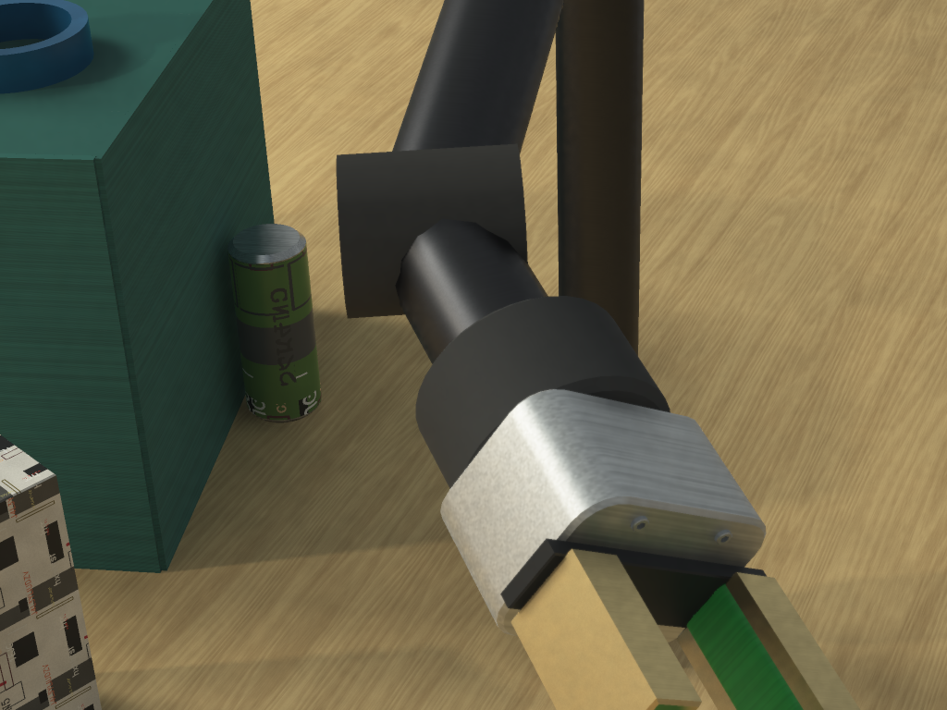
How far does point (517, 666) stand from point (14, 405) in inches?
13.27

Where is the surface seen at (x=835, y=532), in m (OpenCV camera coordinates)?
(0.228, 0.112, 1.168)

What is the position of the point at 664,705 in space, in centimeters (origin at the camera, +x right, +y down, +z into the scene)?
(4.7, 8.6, 45.5)

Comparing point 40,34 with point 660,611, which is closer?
point 660,611

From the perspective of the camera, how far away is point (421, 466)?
1248 millimetres

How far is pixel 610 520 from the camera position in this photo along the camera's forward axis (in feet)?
1.623

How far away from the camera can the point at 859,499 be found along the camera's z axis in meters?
1.196

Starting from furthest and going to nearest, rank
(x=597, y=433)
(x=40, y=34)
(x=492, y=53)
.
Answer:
(x=40, y=34)
(x=492, y=53)
(x=597, y=433)

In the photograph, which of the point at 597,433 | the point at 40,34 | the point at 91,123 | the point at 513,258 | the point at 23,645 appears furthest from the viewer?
the point at 40,34

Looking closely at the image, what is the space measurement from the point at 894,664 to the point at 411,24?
1.062 meters

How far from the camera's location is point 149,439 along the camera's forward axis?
111.6 cm

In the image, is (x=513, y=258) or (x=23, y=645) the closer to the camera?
(x=513, y=258)

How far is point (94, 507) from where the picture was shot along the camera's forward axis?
113.9cm

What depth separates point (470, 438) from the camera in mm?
532

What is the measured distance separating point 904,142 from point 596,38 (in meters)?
0.849

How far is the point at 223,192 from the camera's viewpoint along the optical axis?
1256 mm

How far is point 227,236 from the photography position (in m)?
1.269

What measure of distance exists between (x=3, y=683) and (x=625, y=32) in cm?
46.7

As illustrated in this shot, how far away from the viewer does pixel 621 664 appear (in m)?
0.463

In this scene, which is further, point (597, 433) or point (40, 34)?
point (40, 34)

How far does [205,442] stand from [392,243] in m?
0.670

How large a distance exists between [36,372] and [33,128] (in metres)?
0.145

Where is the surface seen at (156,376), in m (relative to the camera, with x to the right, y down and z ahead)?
(-0.193, 0.013, 1.126)
